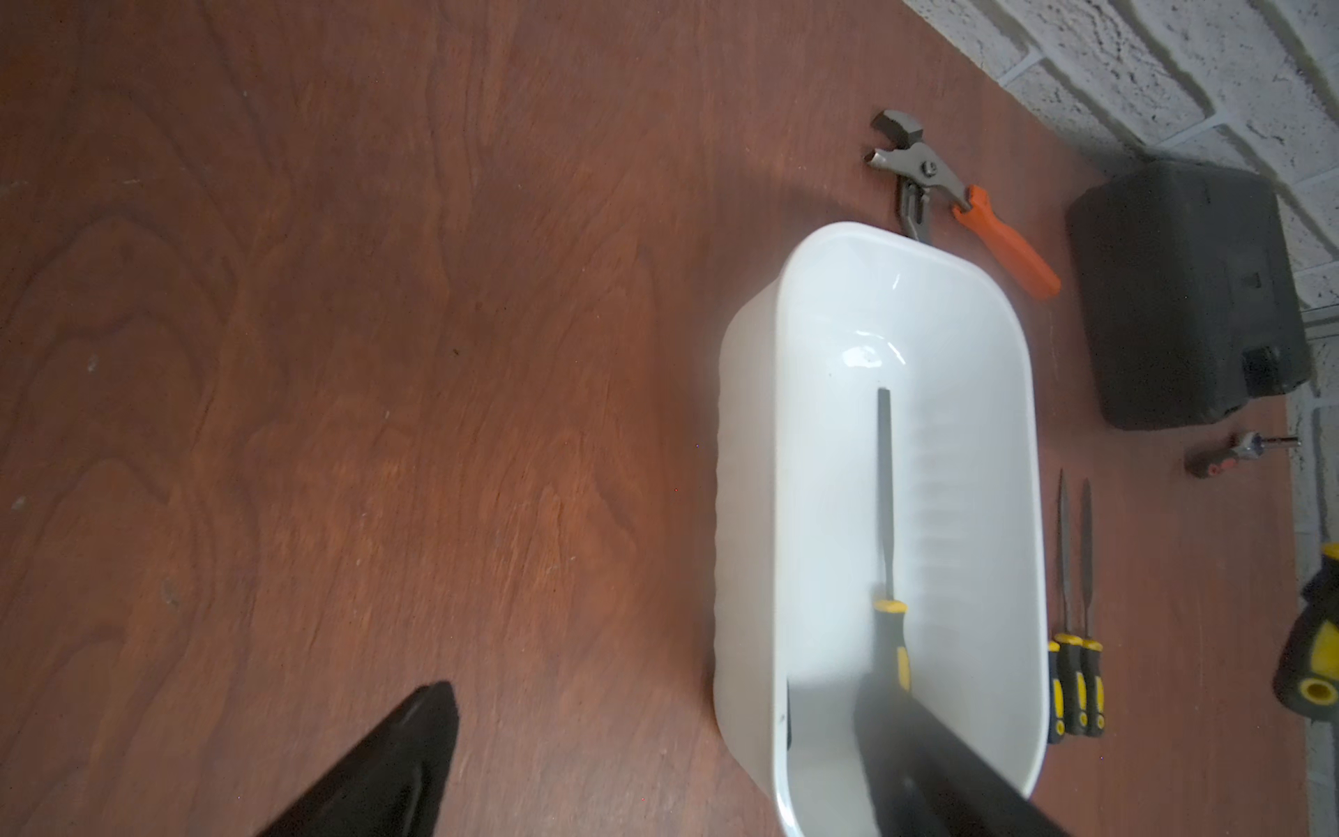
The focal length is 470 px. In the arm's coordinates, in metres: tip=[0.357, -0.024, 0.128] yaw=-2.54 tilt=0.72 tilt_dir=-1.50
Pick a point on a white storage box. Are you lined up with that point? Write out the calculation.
White storage box: pixel (876, 312)
Spot straight below the gripper: (552, 583)
Gap right in the image ~ 0.178 m
Gap up in the image ~ 0.132 m
Image right, in the arm's axes = (cos(yaw), sin(yaw)) = (cos(-2.54), sin(-2.54)) = (-0.824, -0.566)
Image up, in the arm's axes = (-sin(yaw), cos(yaw)) = (0.566, -0.824)
Move = gap right * image right + gap up * image up = 0.178 * (-0.824, -0.566) + 0.132 * (0.566, -0.824) = (-0.072, -0.210) m
Goal = tip + move = (0.357, -0.024) + (-0.072, -0.210) = (0.285, -0.234) m
Length of the move = sqrt((-0.072)**2 + (-0.210)**2) = 0.222 m
Lined up (within 0.02 m)? 0.222 >= 0.02, so no
